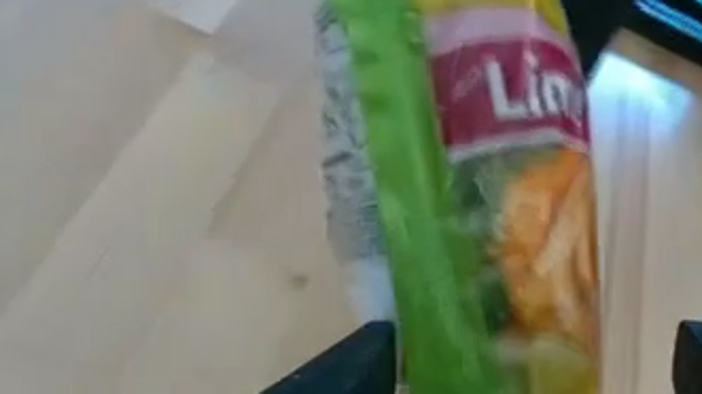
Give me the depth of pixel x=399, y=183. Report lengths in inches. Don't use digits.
four inches
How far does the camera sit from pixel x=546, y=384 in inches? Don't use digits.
four inches
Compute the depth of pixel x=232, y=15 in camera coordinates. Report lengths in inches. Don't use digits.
sixteen inches
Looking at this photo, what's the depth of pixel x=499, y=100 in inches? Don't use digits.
four inches
